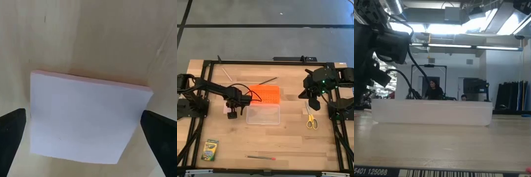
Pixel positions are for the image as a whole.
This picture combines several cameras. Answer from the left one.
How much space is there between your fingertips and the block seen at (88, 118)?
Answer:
0.007 m
